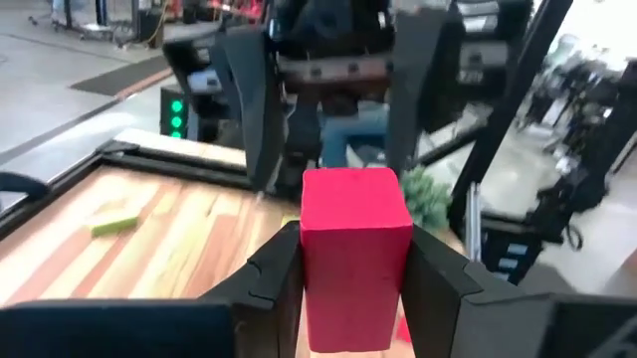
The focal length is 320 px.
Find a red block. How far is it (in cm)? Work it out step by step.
Pixel: (356, 225)
Opposite edges: (305, 260), (404, 260)
Size in the image = 404 − 305 = 99 px
Actual size ≈ 2.7 cm
Distance from the camera = focal length × actual size / size in the image = 320 × 2.7 / 99 = 8.7 cm
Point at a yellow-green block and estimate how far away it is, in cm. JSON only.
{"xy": [111, 223], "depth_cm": 46.9}
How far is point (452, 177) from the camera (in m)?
0.661
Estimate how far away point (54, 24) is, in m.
5.024
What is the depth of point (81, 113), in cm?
283.0
